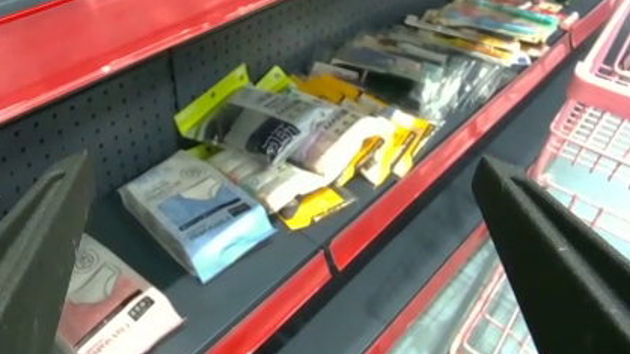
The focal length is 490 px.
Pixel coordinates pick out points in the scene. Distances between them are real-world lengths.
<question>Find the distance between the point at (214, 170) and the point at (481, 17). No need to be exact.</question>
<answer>Somewhere around 742 mm.</answer>
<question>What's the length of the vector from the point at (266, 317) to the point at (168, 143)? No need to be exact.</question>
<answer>My estimate is 332 mm.</answer>
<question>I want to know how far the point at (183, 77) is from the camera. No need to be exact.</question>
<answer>The camera is 729 mm from the point at (183, 77).</answer>
